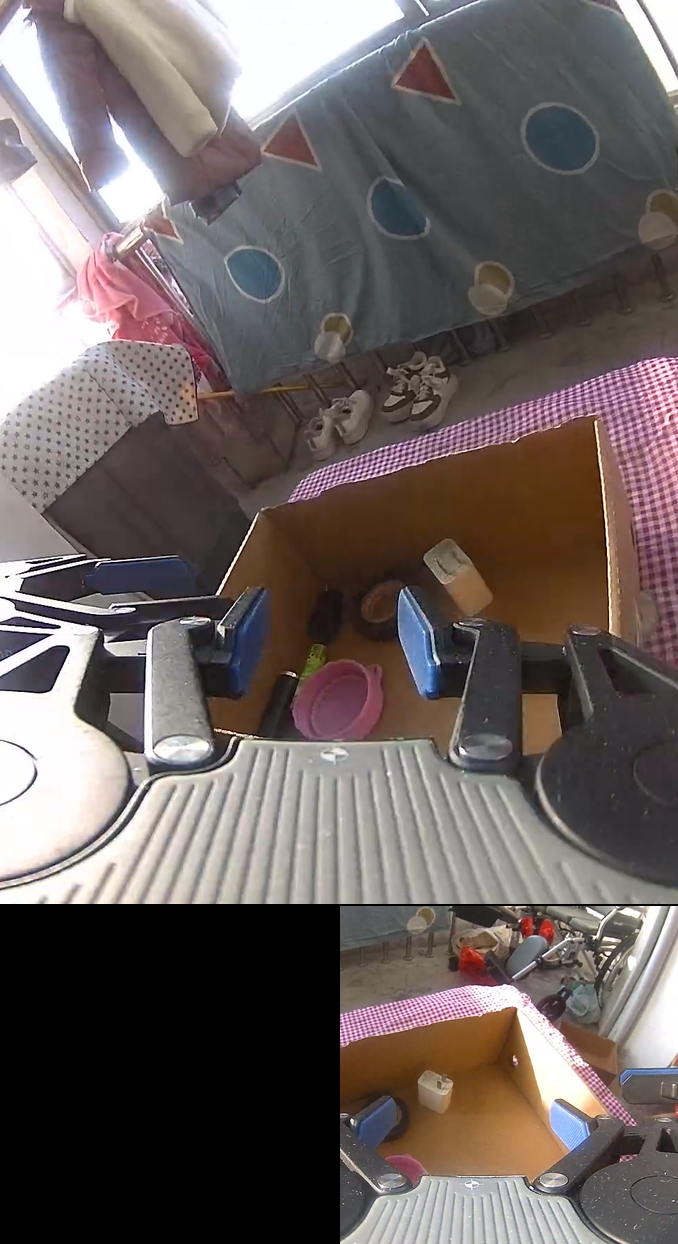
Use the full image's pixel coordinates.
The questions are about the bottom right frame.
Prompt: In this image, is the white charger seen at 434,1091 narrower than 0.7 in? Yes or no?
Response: No

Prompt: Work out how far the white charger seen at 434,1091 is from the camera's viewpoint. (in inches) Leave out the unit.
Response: 12.8

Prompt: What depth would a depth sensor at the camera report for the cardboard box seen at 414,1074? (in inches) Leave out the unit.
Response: 14.0

